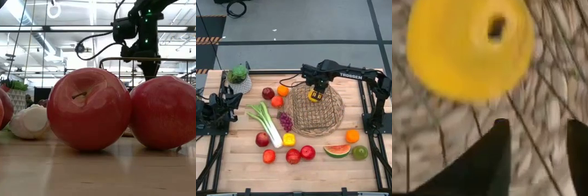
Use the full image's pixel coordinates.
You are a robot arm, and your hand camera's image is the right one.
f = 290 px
estimated 3D distance, the surface at x=474, y=171 to the surface at x=554, y=69 ... 0.173 m
est. distance the surface at x=418, y=26 to the surface at x=443, y=25 ... 0.016 m
the surface at x=443, y=25 depth from viewpoint ... 0.144 m
larger camera distance the surface at x=554, y=69 or the surface at x=535, y=194 ... the surface at x=535, y=194
more distant of the surface at x=474, y=171 / the surface at x=542, y=33 ... the surface at x=542, y=33
the surface at x=431, y=47 depth (from camera) ... 0.149 m
the surface at x=418, y=26 depth ... 0.152 m
